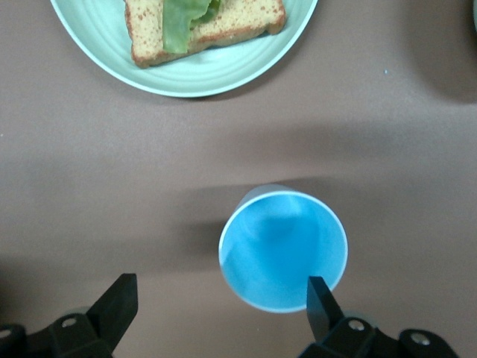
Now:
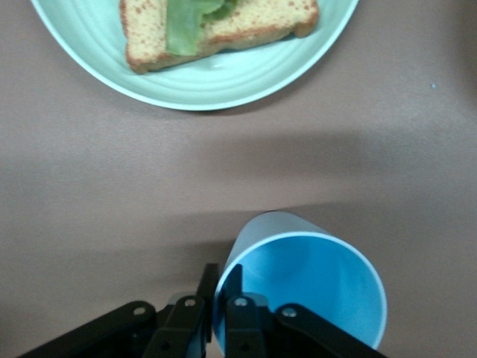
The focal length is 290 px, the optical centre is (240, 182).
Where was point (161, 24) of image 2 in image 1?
[159, 28]
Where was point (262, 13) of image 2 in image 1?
[240, 17]
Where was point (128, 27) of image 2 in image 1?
[133, 31]
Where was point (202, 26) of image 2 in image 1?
[191, 29]
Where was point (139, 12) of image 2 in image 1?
[140, 18]
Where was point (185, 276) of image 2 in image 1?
[185, 234]
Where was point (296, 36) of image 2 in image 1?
[269, 33]
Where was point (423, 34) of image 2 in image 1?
[376, 29]
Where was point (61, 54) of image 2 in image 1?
[78, 53]
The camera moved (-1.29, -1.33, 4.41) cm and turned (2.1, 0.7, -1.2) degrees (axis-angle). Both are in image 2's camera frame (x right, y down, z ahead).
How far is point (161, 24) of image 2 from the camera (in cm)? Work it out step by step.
Match in image 1: (159, 28)
Lens distortion: small
With the camera's turn undone = (159, 28) rotated by (-2.1, -0.7, 1.2) degrees = (160, 39)
Disparity in y = 39 - 24 = 15 px
Pixels from centre = 39 - 182 = -143 px
Depth = (focal length * move down - pixels from centre * move ahead) / disparity = (290 * (-1.33) - (-143) * 4.41) / 15 = (-385.7 - (-630.63)) / 15 = 244.93 / 15 = 16.3 cm
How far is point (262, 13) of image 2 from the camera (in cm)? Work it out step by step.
Match in image 1: (240, 17)
Lens distortion: small
With the camera's turn undone = (240, 17) rotated by (-2.1, -0.7, 1.2) degrees = (240, 31)
Disparity in x = 240 - 262 = -22 px
Pixels from centre = 240 - 240 = 0 px
Depth = (focal length * move right - pixels from centre * move ahead) / disparity = (290 * (-1.29) - 0 * 4.41) / (-22) = (-374.1 - 0) / (-22) = -374.1 / (-22) = 17.0 cm
